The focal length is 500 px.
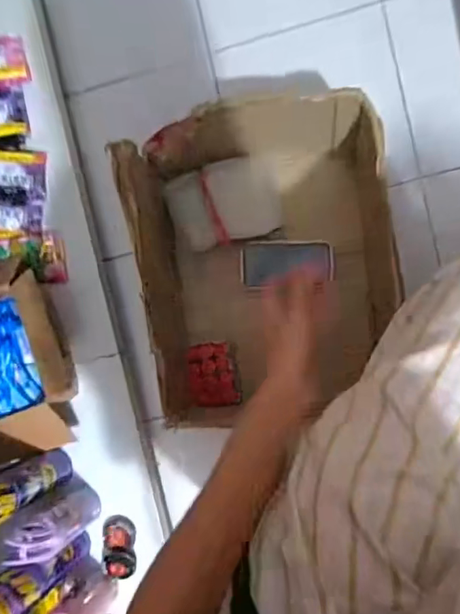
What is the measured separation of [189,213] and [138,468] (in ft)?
1.411

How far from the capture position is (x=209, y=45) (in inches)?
35.62

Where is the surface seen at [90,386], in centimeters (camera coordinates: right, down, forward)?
(-22.0, 13.5, 80.6)

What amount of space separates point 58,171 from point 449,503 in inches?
29.70

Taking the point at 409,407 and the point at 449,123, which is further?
the point at 449,123

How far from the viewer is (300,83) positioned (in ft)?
2.829

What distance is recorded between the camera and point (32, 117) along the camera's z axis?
843mm

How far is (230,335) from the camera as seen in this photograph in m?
0.883

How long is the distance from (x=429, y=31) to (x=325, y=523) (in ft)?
2.650

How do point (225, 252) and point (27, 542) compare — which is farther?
point (225, 252)

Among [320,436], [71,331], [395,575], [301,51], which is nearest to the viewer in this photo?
[395,575]

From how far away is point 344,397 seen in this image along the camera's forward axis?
0.405 m

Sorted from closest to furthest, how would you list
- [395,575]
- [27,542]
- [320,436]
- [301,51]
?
[395,575]
[320,436]
[27,542]
[301,51]

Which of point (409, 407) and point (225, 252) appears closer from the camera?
point (409, 407)

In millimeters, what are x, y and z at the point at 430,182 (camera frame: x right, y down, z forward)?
(334, -199, 822)

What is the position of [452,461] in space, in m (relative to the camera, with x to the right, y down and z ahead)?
(0.164, 0.115, 0.342)

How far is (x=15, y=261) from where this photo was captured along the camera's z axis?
31.86 inches

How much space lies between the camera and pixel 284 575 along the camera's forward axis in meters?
0.367

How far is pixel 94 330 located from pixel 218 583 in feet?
1.737

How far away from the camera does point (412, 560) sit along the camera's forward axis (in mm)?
331

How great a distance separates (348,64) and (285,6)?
145mm

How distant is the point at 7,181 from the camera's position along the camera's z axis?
82.7 centimetres

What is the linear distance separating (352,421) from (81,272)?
0.569 meters
